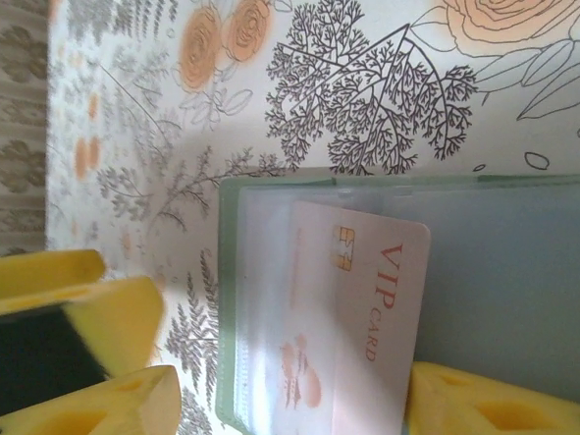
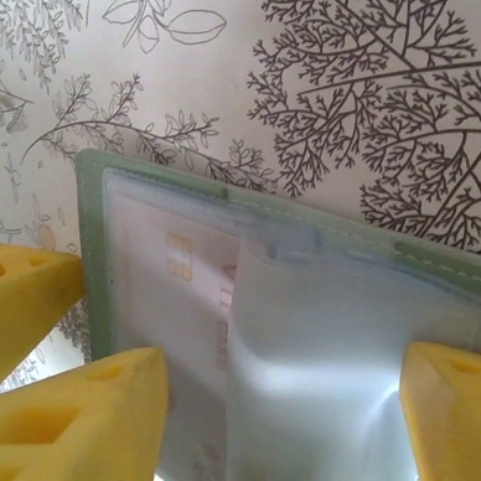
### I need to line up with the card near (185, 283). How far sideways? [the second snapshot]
Left: 2.6 cm.

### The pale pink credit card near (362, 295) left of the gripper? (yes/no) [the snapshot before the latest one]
No.

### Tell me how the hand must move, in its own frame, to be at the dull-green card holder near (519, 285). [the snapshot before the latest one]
Right: 4.9 cm, up: 2.7 cm and forward: 0.0 cm.

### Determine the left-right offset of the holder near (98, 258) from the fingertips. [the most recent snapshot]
Left: 5.7 cm.

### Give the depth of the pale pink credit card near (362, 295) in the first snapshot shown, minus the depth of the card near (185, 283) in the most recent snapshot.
-2.9 cm.

